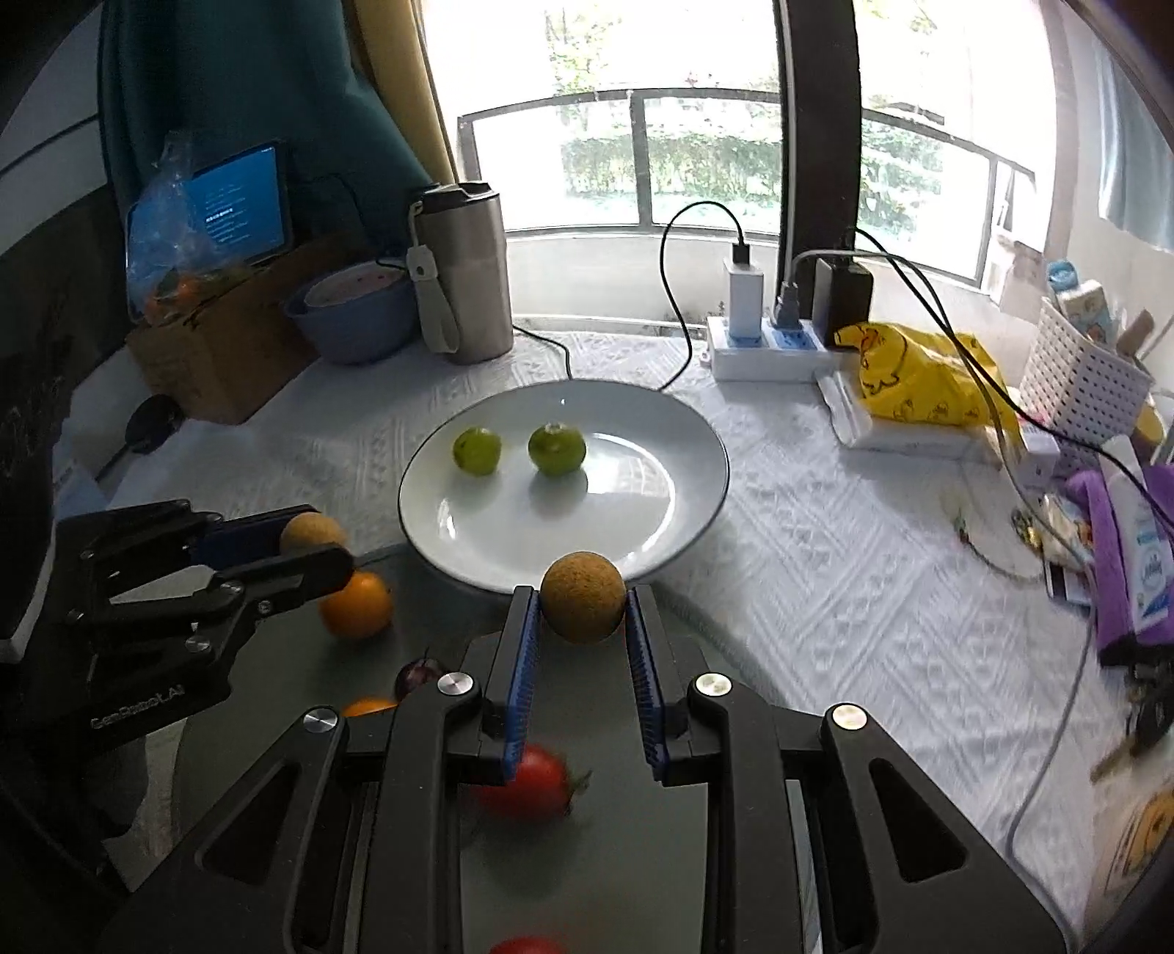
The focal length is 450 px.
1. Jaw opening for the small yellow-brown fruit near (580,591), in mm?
About 22 mm.
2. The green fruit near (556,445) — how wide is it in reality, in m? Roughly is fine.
0.03 m, roughly.
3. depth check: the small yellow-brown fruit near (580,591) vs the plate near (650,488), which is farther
The plate sits farther back.
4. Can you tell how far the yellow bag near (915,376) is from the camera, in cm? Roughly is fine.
Estimated at 22 cm.
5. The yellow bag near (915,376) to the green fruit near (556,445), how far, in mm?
About 232 mm, straight-line.
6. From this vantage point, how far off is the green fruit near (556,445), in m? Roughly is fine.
Looks like 0.25 m.
